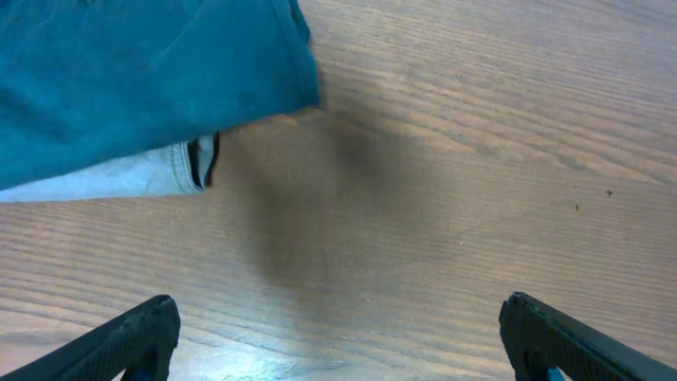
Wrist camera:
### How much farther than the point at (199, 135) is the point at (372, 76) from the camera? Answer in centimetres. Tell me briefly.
Approximately 8.3 cm.

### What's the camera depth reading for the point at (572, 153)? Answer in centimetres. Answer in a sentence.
It's about 31.8 cm away.

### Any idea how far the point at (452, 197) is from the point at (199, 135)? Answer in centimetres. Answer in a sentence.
I'd say 20.5 cm.

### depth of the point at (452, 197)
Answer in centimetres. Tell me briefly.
Estimated at 29.2 cm.

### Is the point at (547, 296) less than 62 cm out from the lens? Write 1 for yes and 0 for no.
1

